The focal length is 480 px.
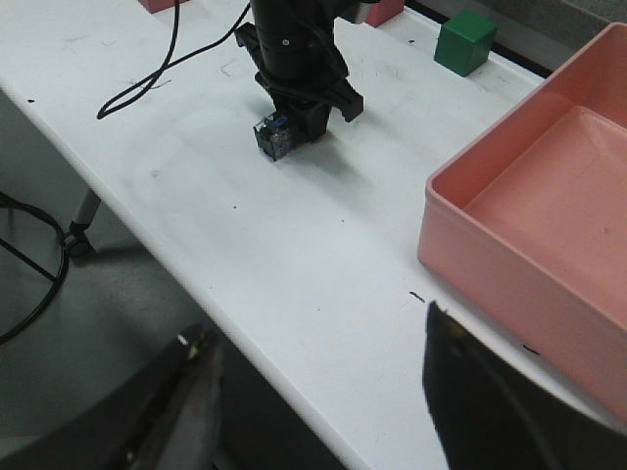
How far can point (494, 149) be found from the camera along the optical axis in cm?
42.9

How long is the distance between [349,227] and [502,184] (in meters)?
0.16

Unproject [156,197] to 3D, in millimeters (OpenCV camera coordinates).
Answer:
(-153, -26, 480)

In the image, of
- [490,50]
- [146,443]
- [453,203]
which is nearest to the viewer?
[146,443]

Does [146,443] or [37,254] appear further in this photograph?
[37,254]

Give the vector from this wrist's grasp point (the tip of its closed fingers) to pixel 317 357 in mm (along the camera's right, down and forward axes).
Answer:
(3, 76, 273)

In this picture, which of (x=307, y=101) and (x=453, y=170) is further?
(x=307, y=101)

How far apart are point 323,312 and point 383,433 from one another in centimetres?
10.4

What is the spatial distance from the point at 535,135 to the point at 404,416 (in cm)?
31.8

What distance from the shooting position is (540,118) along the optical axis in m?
0.48

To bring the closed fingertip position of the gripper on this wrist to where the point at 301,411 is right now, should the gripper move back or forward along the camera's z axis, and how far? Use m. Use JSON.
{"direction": "forward", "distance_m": 0.256}

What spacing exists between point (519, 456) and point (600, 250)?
17.51 inches

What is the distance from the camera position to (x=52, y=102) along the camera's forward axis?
0.56 metres

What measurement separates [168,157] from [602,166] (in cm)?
45.0

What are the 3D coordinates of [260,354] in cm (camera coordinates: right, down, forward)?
(-4.1, 10.6, 39.1)

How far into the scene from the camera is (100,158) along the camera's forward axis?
1.668 ft

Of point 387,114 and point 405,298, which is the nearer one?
point 405,298

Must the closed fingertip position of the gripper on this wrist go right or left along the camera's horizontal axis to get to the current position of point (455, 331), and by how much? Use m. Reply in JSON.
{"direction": "right", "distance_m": 0.027}

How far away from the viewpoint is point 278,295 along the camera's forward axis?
42.0cm

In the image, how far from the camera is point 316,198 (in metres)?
0.48

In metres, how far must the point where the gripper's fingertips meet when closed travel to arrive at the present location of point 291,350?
0.28

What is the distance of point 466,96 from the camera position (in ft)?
1.87

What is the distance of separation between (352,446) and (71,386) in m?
0.93

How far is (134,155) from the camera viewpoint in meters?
0.51

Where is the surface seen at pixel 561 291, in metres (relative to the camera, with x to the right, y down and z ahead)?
(0.166, 0.045, 0.321)

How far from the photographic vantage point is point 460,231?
1.184 ft

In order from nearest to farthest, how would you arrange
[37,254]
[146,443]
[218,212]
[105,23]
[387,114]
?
[146,443], [218,212], [387,114], [105,23], [37,254]
